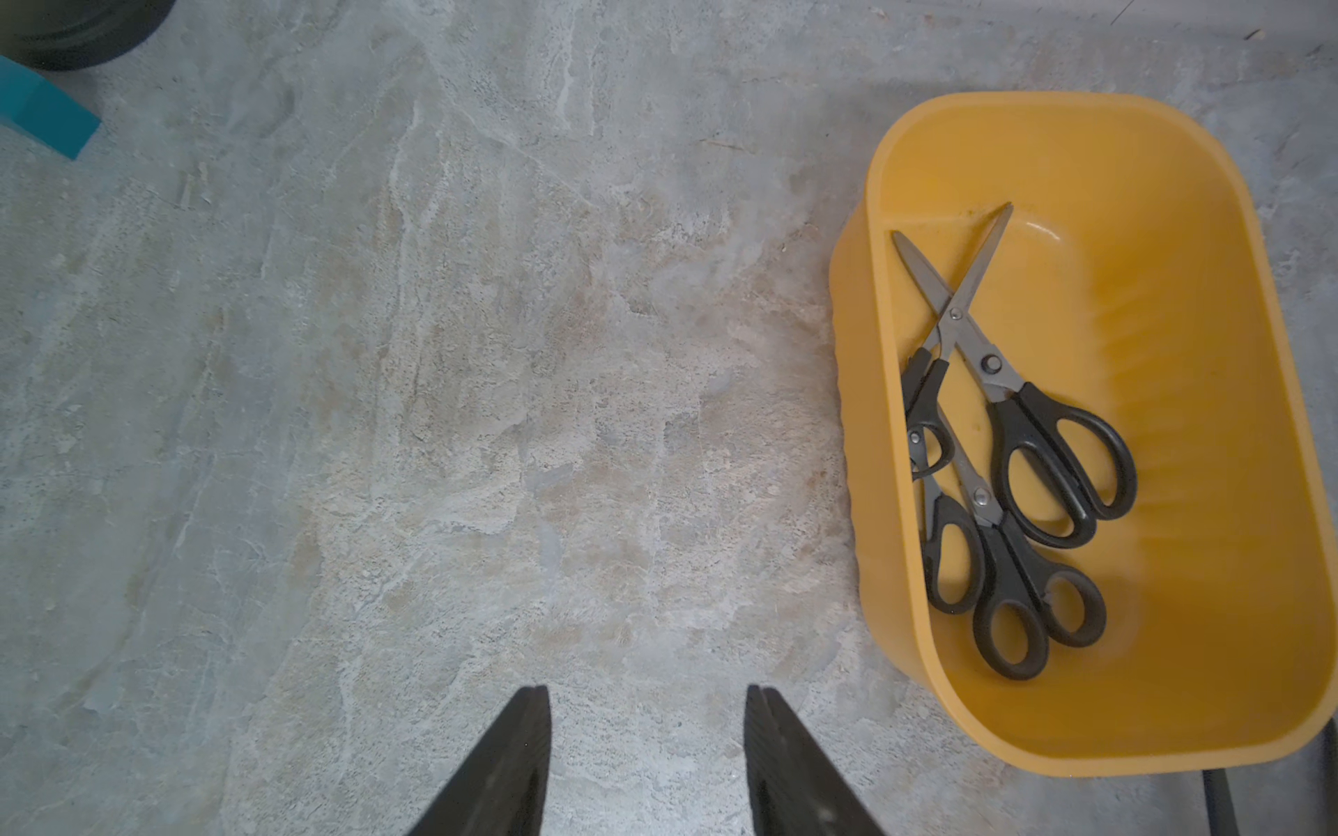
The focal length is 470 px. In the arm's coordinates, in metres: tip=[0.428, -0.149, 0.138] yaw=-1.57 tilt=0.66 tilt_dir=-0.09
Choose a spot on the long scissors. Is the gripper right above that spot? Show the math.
Long scissors: pixel (1028, 413)
Going straight down, the gripper lands at: (635, 604)
Offset right in the image ≈ 0.195 m
Offset up in the image ≈ 0.084 m
Image right, in the arm's axes = (cos(yaw), sin(yaw)) = (cos(-1.57), sin(-1.57)) = (0.001, -1.000)
Image up, in the arm's axes = (-sin(yaw), cos(yaw)) = (1.000, 0.001)
Move = offset right · image right + offset up · image up = 0.195 · (0.001, -1.000) + 0.084 · (1.000, 0.001) = (0.084, -0.195) m
Goal = tip + move = (0.428, -0.149) + (0.084, -0.195) = (0.512, -0.344) m
Distance to move = √(0.084² + (-0.195)²) = 0.212 m
Lined up (within 0.02 m)? 0.212 ≥ 0.02, so no
